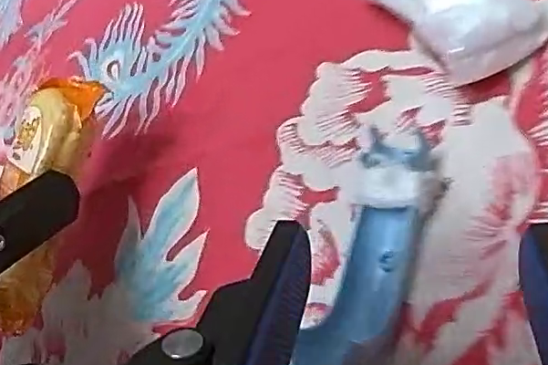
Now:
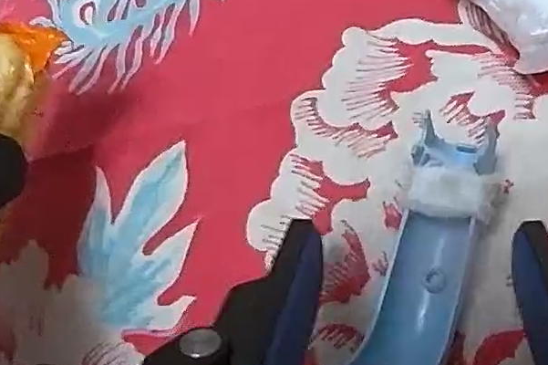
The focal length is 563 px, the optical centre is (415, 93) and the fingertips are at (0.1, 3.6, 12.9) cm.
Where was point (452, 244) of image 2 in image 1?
[399, 230]
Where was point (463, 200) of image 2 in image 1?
[402, 192]
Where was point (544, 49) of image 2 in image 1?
[462, 64]
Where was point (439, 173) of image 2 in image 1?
[381, 173]
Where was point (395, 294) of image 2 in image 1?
[354, 273]
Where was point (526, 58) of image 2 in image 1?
[452, 74]
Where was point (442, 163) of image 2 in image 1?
[385, 165]
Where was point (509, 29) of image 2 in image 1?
[439, 51]
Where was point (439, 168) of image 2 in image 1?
[381, 168]
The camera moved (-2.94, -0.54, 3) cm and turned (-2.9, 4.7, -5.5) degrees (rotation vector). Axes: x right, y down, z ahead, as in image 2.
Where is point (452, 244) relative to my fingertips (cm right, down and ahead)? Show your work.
Match in image 1: (399, 230)
Lens distortion: small
Corrected for the turn = (399, 230) rotated by (2.9, -4.7, 5.5) degrees = (341, 197)
Disparity in x = 341 - 452 = -111 px
Pixels from centre = 341 - 415 = -74 px
Depth = (focal length · move right - pixels from centre · move ahead) / disparity = (563 · (-2.94) - (-74) · 3) / (-111) = (-1655.22 - (-222)) / (-111) = -1433.22 / (-111) = 12.9 cm
Right of the camera = (x - centre x) · depth / focal length = (452 - 415) · 12.9 / 563 = 0.8 cm
Down from the camera = (y - centre y) · depth / focal length = (244 - 93) · 12.9 / 563 = 3.5 cm
Offset = (right, down, depth) - fingertips = (0.8, 3.5, 12.9) - (0.1, 3.6, 12.9) = (0.7, -0.1, 0.0) cm
If I closed now, would that point be between the fingertips? yes
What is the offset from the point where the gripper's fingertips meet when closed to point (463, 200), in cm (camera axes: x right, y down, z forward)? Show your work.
Match in image 1: (402, 192)
Lens distortion: small
Corrected for the turn = (402, 192) rotated by (2.9, -4.7, 5.5) degrees = (348, 159)
Disparity in x = 348 - 463 = -115 px
Pixels from centre = 348 - 415 = -67 px
Depth = (focal length · move right - pixels from centre · move ahead) / disparity = (563 · (-2.94) - (-67) · 3) / (-115) = (-1655.22 - (-201)) / (-115) = -1454.22 / (-115) = 12.6 cm
Right of the camera = (x - centre x) · depth / focal length = (463 - 415) · 12.6 / 563 = 1.1 cm
Down from the camera = (y - centre y) · depth / focal length = (200 - 93) · 12.6 / 563 = 2.4 cm
Offset = (right, down, depth) - fingertips = (1.1, 2.4, 12.6) - (0.1, 3.6, 12.9) = (1.0, -1.2, -0.3) cm
If I closed now, would that point be between the fingertips? maybe
